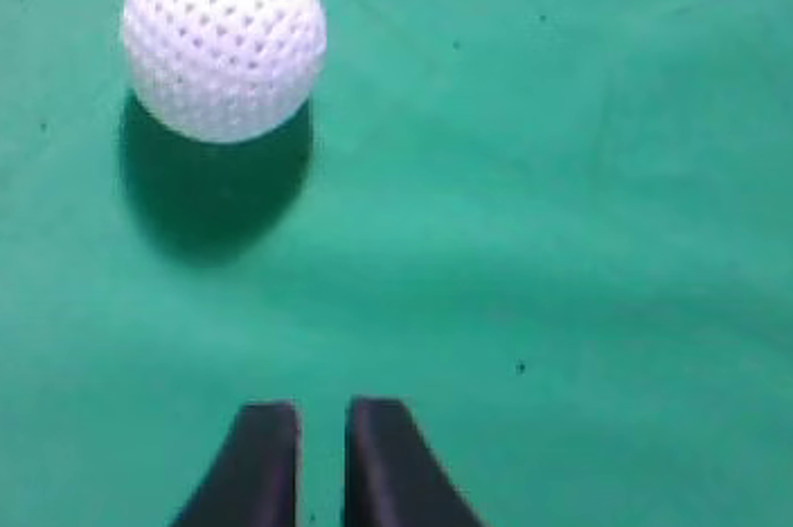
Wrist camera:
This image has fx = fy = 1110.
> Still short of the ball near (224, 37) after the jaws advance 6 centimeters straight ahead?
Yep
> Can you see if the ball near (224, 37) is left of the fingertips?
Yep
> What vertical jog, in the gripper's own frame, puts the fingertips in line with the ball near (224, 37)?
Up by 2.9 centimeters
